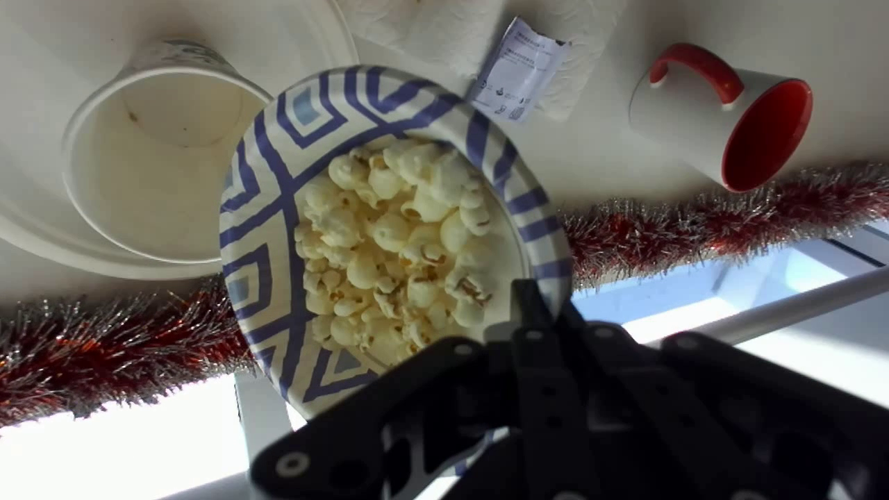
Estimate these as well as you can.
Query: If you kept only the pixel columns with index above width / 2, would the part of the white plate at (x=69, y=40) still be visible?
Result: No.
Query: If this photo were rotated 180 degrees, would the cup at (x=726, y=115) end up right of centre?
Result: No.
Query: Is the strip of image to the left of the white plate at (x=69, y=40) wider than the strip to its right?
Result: No.
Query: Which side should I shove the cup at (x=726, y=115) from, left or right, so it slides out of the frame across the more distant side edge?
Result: Right.
